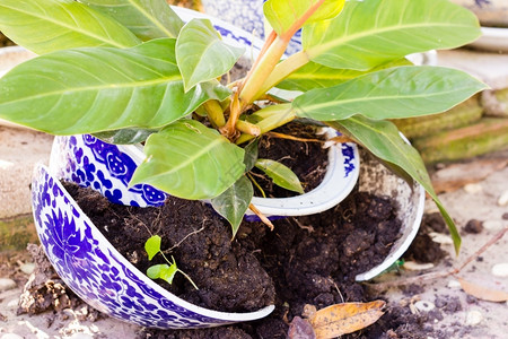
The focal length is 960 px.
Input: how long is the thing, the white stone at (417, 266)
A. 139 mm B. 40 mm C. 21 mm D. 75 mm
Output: B.
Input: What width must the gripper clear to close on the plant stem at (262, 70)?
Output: 16 mm
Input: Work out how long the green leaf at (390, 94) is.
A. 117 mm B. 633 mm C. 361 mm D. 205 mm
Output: D.
